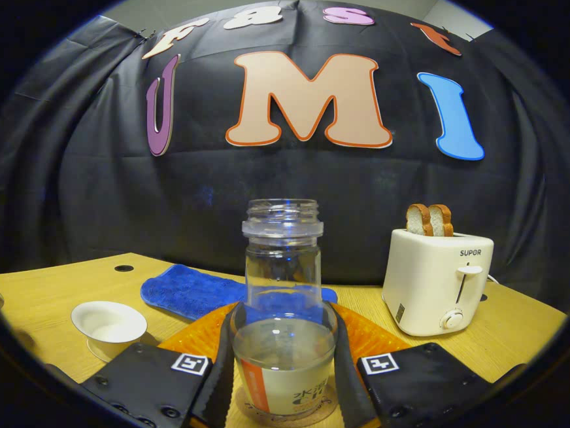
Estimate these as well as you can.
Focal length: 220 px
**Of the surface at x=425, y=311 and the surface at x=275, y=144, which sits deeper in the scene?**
the surface at x=275, y=144

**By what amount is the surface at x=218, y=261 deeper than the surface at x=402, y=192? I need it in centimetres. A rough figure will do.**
8 cm

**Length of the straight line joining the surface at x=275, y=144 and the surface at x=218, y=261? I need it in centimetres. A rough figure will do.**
35 cm

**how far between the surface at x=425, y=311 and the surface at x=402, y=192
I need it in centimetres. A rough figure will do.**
31 cm

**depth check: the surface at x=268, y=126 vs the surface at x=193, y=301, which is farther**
the surface at x=268, y=126

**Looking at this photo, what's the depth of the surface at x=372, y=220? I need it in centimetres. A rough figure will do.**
44 cm

